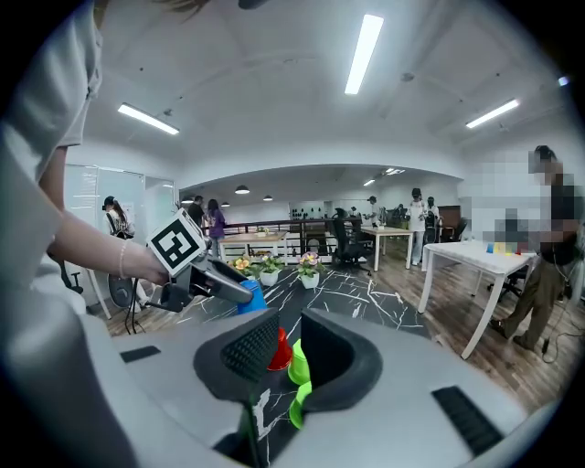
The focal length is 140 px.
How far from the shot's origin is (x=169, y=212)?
9.386ft

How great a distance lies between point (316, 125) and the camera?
7.424ft

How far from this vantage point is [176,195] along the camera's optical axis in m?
2.866

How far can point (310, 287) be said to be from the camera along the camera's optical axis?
1.872 ft

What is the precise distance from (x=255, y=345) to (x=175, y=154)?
453.5 cm

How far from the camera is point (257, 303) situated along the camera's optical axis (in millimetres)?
247

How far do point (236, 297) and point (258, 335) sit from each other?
0.534 ft

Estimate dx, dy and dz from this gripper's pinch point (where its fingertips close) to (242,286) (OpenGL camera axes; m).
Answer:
(-0.082, -0.030, -0.130)

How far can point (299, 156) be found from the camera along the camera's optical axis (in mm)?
2499

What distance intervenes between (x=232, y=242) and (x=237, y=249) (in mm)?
1295

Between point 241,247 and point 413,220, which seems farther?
point 241,247

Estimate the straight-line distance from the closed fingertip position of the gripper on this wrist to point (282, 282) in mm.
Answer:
557

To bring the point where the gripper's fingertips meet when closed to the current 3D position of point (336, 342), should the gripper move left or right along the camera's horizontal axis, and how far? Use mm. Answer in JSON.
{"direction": "right", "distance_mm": 32}

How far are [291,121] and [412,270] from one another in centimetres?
372.1

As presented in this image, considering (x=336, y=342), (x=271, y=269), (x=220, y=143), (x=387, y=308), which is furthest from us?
(x=220, y=143)

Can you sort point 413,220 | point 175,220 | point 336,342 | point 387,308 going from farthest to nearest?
point 413,220 → point 387,308 → point 175,220 → point 336,342

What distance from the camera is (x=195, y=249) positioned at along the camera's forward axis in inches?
6.66

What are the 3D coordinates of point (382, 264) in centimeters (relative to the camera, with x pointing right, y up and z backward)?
(187.4, -49.4, -254.2)

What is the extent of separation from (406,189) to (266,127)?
194.02 inches

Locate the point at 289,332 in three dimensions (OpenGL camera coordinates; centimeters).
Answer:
(-0.7, -25.1, -33.9)

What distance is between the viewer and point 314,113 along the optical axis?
216.8 centimetres

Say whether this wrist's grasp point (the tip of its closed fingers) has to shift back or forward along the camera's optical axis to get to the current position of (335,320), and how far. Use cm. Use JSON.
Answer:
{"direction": "back", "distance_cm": 2.5}

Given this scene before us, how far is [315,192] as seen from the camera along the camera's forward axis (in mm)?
4310

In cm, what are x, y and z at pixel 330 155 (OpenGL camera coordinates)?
(76.8, 169.0, -244.6)

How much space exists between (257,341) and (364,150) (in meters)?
3.332

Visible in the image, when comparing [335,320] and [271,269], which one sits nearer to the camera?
[335,320]

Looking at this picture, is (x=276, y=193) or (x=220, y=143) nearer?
(x=220, y=143)
